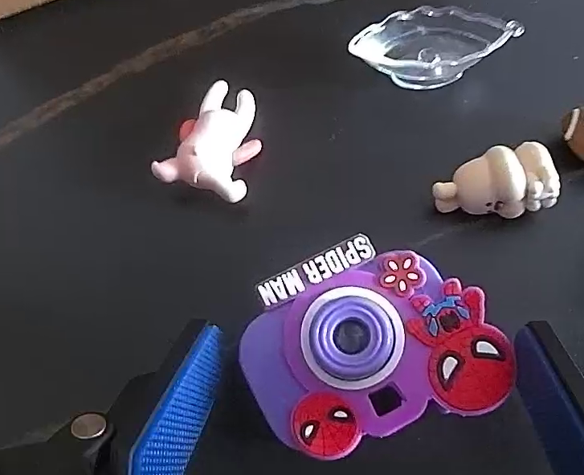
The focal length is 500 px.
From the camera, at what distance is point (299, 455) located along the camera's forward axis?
0.127 meters

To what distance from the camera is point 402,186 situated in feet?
0.486

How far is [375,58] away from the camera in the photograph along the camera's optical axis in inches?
5.76

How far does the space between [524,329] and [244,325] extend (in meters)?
0.076

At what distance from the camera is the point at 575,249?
0.443 feet

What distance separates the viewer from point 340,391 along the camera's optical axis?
112 millimetres

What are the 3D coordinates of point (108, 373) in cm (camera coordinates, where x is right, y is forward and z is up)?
(-5.6, 14.0, -4.1)

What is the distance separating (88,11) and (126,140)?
0.247 feet

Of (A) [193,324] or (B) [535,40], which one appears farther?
(B) [535,40]

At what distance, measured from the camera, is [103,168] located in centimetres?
16.2

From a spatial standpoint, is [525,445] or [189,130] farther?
[189,130]

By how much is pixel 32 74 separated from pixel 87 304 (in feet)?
0.343

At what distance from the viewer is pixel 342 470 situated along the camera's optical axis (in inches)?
4.90

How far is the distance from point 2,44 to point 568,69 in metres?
0.244

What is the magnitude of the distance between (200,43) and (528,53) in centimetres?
12.3

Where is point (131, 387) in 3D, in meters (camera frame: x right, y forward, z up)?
(-0.033, 0.094, -0.030)

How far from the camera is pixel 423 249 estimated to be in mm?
141

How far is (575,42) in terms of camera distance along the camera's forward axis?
159 mm

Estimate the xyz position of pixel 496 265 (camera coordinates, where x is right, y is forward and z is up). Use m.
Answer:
(0.060, 0.137, -0.009)

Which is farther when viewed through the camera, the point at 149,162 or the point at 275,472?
the point at 149,162

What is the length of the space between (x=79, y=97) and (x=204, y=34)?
0.054 metres
